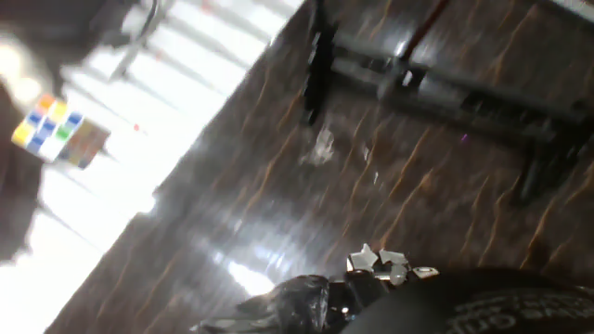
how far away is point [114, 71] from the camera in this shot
507 mm.
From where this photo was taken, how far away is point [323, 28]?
362 mm.
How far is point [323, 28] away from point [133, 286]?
322 mm.
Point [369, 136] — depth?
472 mm.
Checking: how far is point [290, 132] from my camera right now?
478 mm.
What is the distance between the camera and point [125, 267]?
447 mm.
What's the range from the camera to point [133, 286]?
442 mm.
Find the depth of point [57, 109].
438 mm.
